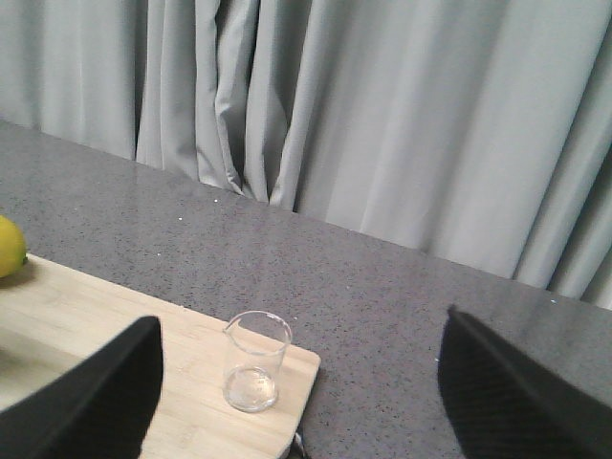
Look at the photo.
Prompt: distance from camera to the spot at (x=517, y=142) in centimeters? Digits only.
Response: 62.3

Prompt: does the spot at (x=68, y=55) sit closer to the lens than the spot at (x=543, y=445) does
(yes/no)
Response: No.

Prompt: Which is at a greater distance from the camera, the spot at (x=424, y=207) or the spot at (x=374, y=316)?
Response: spot at (x=424, y=207)

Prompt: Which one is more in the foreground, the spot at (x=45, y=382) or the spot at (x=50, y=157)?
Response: spot at (x=45, y=382)

